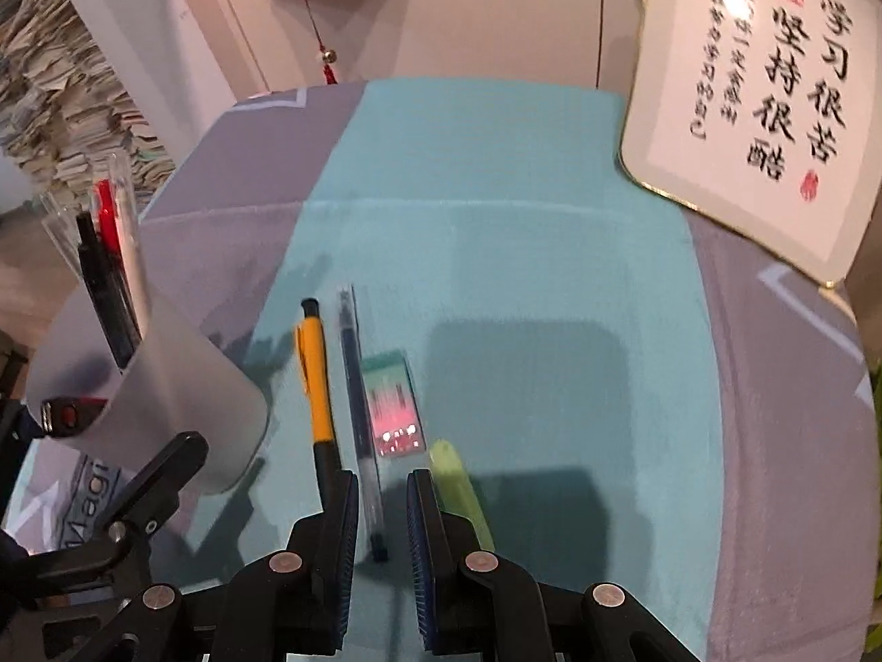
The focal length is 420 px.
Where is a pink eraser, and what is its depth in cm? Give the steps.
Location: (393, 406)
Opposite edges: (368, 410), (415, 401)
Apparent span = sqrt((415 - 368)^2 + (410 - 401)^2) = 48 px
Real span: about 2.1 cm
Depth = focal length * real span / apparent span = 420 * 2.1 / 48 = 18.4 cm
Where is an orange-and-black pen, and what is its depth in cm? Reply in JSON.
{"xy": [315, 386], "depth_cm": 19.6}
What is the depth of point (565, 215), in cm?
21.8
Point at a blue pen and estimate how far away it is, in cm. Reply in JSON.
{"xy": [359, 413], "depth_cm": 19.1}
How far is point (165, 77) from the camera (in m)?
0.495
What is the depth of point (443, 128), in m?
0.275
